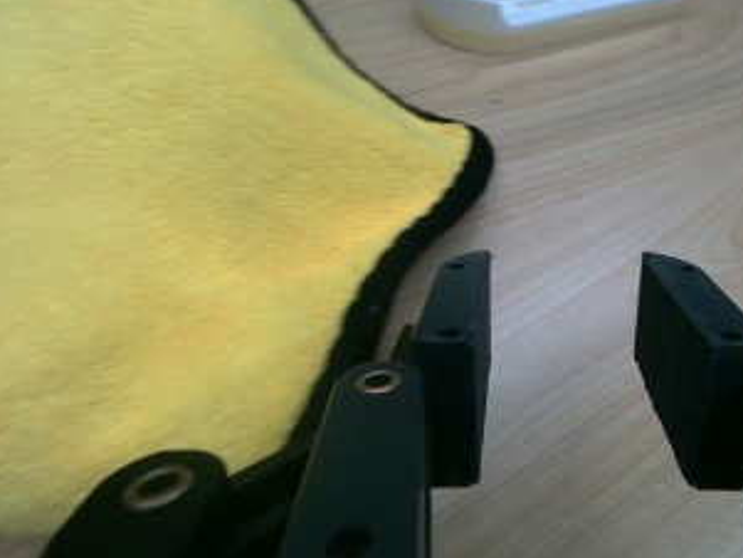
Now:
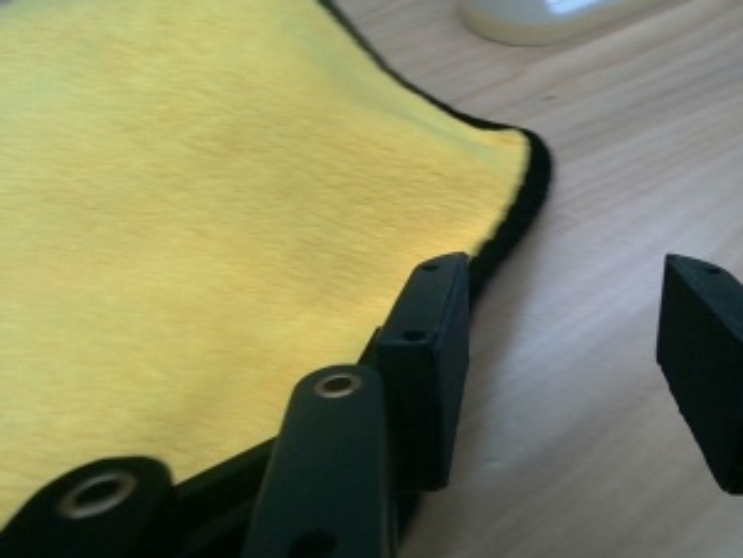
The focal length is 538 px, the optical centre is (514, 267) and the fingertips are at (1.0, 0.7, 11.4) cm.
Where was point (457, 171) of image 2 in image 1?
[400, 150]
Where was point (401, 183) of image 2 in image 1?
[342, 155]
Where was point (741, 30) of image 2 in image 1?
[679, 63]
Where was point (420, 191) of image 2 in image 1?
[361, 165]
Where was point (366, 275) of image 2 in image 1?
[299, 239]
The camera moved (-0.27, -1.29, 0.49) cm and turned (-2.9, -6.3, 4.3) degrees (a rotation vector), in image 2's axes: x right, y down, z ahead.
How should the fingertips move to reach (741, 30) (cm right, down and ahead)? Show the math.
In image 1: (679, 63)
Lens distortion: small
Without the rotation = (679, 63) rotated by (2.9, 6.3, -4.3) degrees = (733, 7)
Shift in y = 7 - 30 = -23 px
Pixels from centre = 7 - 267 = -260 px
Depth = (focal length * move down - pixels from centre * move ahead) / shift = (538 * (-1.29) - (-260) * 0.49) / (-23) = (-694.02 - (-127.4)) / (-23) = -566.62 / (-23) = 24.6 cm
Right of the camera ~ 10.6 cm
Down from the camera ~ -11.0 cm
Offset = (right, down, depth) - fingertips = (10.6, -11.0, 24.6) - (1.0, 0.7, 11.4) = (9.6, -11.7, 13.2) cm
Between the fingers? no
